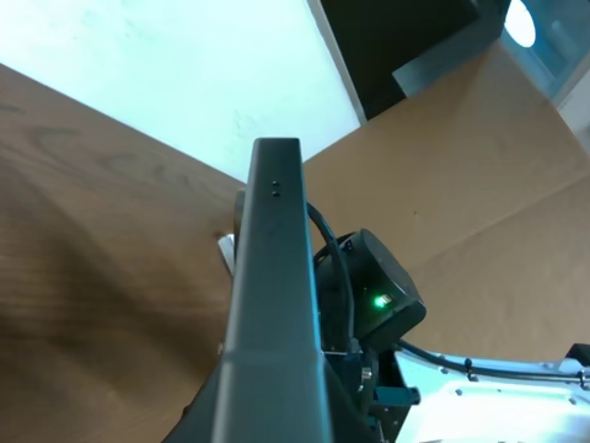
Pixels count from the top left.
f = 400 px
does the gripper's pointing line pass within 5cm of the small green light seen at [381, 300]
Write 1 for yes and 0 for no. 0
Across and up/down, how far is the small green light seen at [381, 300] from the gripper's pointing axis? right 5.8cm; down 7.4cm
